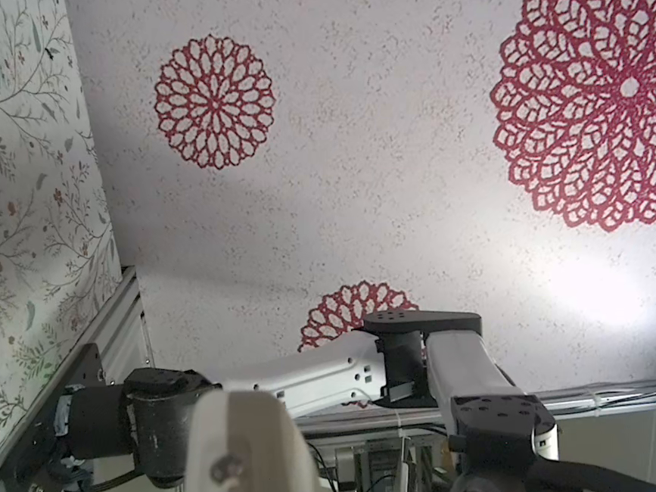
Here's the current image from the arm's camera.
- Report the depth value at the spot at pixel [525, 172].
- 786 millimetres
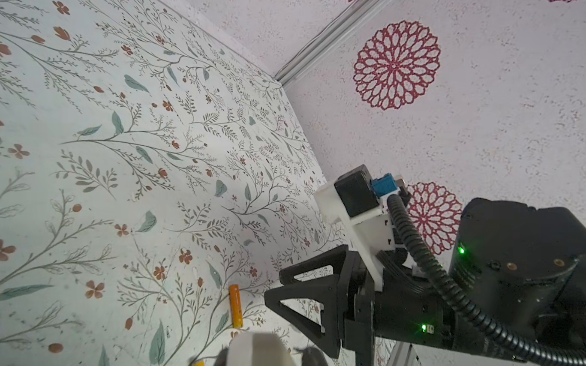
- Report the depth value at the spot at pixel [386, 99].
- 792 millimetres
